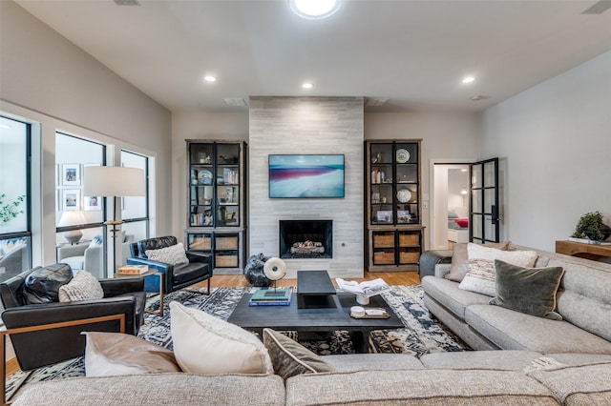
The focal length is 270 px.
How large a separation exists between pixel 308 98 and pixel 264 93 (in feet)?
2.29

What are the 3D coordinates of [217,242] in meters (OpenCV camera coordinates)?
(-1.50, 0.67, 4.54)

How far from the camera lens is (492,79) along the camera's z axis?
3.67m

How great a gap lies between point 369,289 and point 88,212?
3.20m

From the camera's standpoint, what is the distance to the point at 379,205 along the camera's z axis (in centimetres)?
494

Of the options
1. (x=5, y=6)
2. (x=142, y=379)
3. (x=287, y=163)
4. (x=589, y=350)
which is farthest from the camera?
(x=287, y=163)

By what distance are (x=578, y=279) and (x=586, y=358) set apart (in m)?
0.72

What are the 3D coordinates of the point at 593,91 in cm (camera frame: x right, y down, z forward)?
(336, -131, 312)

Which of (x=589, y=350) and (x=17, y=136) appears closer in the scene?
(x=589, y=350)

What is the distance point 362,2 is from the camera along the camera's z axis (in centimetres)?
217

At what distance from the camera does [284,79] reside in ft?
11.8

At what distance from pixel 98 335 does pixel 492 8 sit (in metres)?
3.40

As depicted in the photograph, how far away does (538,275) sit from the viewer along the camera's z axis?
1.91 meters

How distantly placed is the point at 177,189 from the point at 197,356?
15.5 ft

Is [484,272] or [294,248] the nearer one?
[484,272]

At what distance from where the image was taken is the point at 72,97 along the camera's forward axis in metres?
2.72

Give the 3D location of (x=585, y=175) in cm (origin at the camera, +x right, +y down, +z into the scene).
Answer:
(338, -33, 322)

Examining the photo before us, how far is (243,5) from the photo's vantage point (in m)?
2.21

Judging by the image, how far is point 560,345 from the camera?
1466 mm

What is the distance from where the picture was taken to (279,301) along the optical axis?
2213mm

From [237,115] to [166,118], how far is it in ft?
4.09

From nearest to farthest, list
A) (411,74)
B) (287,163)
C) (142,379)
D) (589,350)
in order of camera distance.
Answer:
(142,379)
(589,350)
(411,74)
(287,163)
